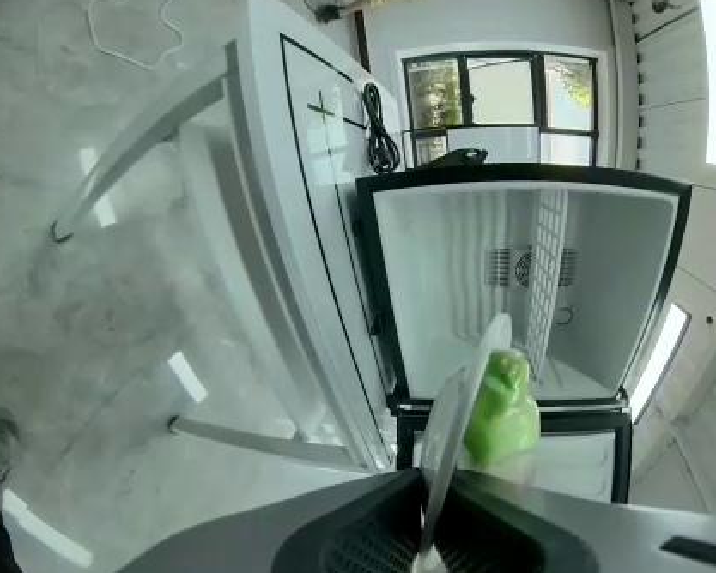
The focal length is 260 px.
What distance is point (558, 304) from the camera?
0.471 meters

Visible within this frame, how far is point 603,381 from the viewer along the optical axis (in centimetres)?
32.5

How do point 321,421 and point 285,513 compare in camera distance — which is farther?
point 321,421

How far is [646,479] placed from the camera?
103.4cm

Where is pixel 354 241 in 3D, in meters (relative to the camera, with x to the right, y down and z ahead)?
(-0.006, -0.066, 0.388)

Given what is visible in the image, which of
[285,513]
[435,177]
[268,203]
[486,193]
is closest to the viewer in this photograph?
[285,513]

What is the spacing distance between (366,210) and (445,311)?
1.110ft

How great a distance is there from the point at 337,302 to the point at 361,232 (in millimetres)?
127

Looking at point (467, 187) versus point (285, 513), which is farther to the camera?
point (467, 187)

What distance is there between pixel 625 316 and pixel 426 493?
0.464 m

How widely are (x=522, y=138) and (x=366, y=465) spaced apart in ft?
9.945

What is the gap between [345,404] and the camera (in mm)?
345

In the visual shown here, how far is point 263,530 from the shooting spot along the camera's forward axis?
53mm

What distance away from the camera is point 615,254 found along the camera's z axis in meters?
0.314

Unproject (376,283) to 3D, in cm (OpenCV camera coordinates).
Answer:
(2.7, -0.4, 38.9)

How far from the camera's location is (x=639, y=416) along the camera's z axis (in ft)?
3.802

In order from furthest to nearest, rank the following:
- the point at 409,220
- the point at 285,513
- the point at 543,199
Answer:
the point at 409,220 → the point at 543,199 → the point at 285,513

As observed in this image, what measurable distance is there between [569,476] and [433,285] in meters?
0.476

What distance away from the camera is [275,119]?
0.805ft

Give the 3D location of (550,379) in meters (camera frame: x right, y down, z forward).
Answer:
(0.363, 0.168, 0.382)

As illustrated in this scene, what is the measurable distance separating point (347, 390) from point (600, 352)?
0.481 metres

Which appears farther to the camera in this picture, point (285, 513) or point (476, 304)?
point (476, 304)

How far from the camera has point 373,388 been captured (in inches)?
16.33
